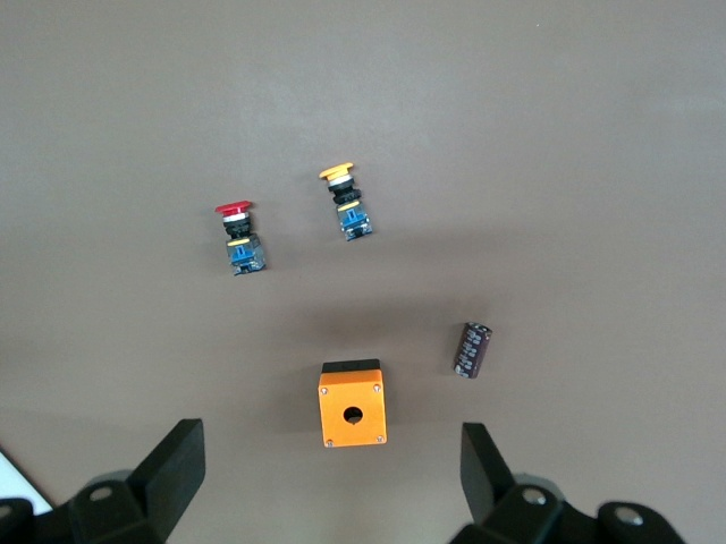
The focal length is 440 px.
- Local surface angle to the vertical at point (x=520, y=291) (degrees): 90°
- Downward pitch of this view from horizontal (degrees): 77°
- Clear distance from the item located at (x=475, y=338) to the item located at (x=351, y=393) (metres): 0.089 m
